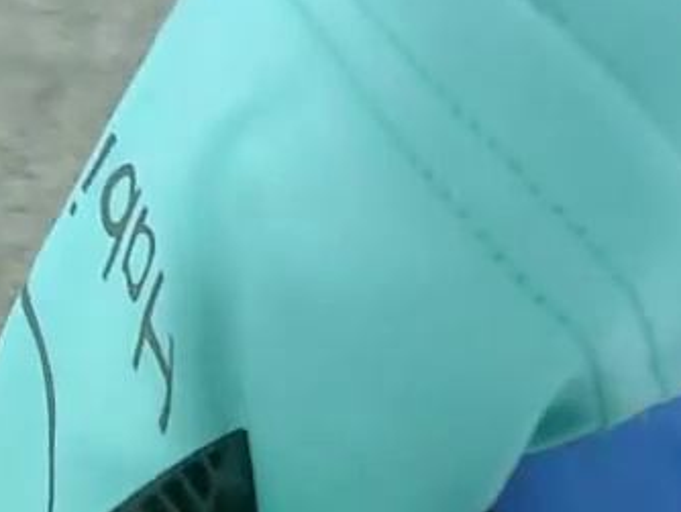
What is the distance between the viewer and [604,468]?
0.23 m

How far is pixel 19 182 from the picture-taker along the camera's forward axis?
0.878 feet

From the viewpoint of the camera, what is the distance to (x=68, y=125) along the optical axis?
0.27 m

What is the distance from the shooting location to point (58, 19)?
0.27m

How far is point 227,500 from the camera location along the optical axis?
0.12m

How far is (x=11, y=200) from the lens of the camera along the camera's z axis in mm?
267

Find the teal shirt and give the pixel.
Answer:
(412, 235)

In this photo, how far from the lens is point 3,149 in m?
0.27

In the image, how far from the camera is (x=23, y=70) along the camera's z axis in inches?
10.67
